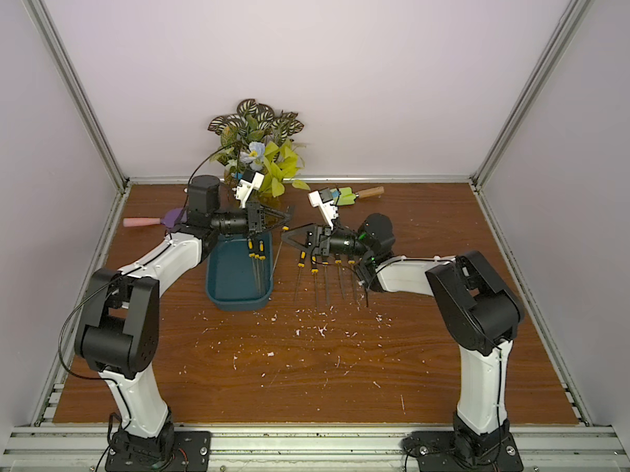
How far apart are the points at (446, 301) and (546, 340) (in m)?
0.605
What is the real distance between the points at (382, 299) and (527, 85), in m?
0.684
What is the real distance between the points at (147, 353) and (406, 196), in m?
0.934
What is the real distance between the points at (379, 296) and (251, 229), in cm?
41.3
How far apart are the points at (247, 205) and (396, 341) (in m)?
0.486
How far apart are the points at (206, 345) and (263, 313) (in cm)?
15.8
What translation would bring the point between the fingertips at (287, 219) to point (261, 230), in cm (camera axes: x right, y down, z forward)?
-5.7, 2.4, -4.5
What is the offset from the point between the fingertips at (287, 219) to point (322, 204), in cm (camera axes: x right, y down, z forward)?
7.4, -3.3, -3.4
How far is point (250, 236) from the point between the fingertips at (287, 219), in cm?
9.3
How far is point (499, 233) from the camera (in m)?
1.164
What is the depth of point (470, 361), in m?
0.588
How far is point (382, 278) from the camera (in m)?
0.742
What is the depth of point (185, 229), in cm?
72.3
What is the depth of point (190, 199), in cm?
73.8
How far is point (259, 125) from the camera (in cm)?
104.1
